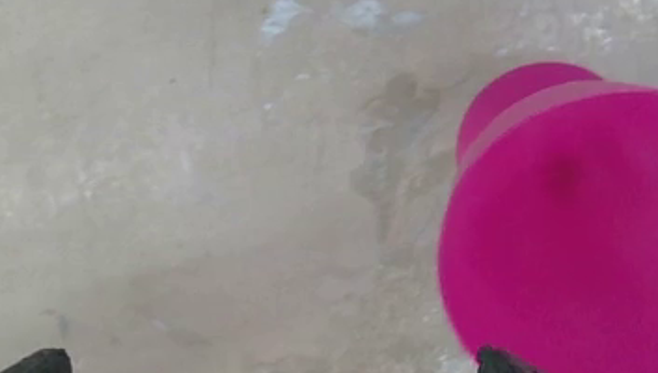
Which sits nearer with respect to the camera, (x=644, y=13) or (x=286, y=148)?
(x=644, y=13)

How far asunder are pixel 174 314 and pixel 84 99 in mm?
113

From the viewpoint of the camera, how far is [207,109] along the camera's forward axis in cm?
37.3

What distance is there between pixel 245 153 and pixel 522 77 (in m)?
0.127

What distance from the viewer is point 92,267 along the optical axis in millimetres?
397

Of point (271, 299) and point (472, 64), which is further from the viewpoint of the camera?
point (271, 299)

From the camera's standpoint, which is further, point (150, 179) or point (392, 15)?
point (150, 179)

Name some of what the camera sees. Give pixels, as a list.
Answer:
- glass (619, 245)

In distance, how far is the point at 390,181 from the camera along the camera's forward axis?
367 millimetres

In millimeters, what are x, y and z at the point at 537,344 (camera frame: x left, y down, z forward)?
(-55, 42, 214)

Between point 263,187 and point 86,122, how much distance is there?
0.091m

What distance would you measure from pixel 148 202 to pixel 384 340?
0.131 meters

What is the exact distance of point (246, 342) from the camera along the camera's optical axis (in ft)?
1.288

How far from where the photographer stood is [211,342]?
39.6 centimetres

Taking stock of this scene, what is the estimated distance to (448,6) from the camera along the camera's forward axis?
0.348 meters

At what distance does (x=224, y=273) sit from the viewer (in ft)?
1.271

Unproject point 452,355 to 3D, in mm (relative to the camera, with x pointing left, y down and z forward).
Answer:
(-57, 79, 378)

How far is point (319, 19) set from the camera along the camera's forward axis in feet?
1.174
